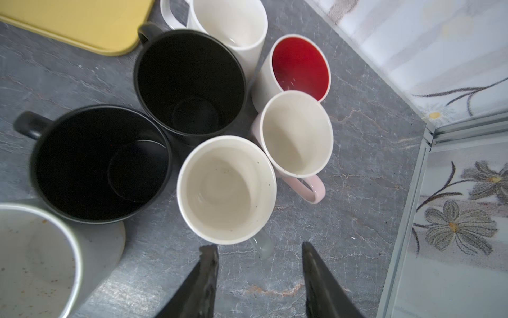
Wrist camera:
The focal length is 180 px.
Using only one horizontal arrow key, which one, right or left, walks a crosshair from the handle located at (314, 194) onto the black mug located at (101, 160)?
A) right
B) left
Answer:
B
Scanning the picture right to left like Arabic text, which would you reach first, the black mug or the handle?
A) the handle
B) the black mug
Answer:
A
